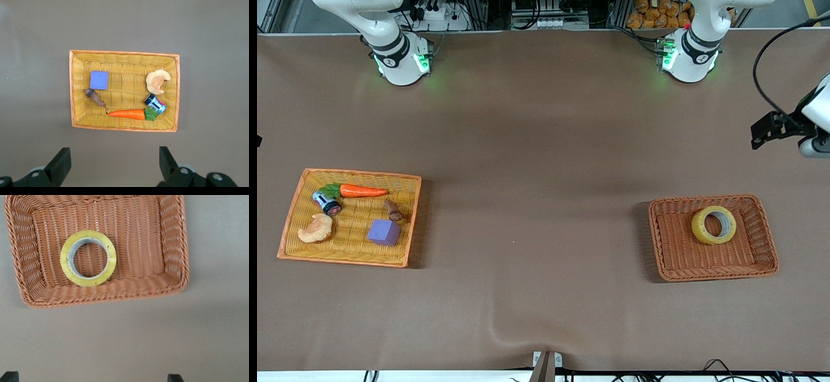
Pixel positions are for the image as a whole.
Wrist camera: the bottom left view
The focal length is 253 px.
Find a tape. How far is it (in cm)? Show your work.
Pixel: (67, 259)
Opposite edges: (88, 229), (88, 286)
Apparent span = 286 - 229 = 57 px
Real span ~ 11.2 cm
Depth = focal length * real span / apparent span = 253 * 11.2 / 57 = 49.7 cm
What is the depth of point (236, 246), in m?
0.552
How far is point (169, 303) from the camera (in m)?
0.575
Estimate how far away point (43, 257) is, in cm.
55.6
